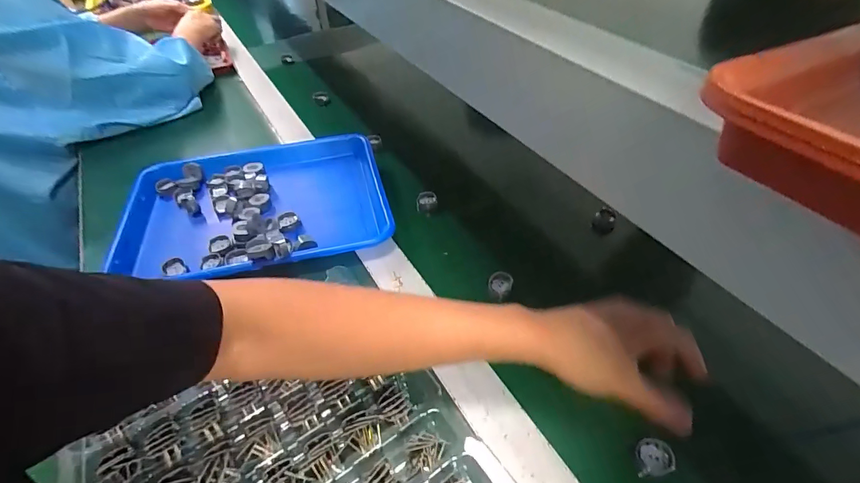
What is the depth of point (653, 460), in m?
0.35
